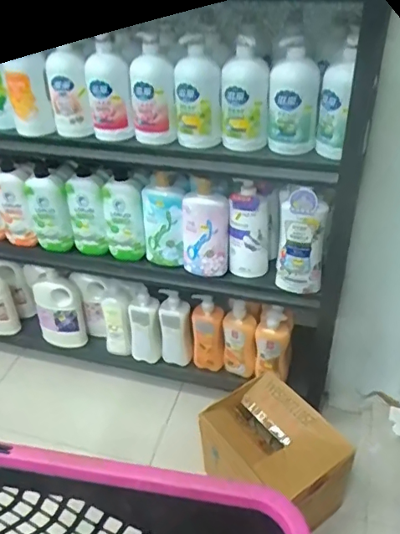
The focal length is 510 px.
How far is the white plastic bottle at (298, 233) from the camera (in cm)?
118.0
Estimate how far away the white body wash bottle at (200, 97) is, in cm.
106.6
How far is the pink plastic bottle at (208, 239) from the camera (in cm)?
126.4
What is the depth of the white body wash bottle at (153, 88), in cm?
107.1
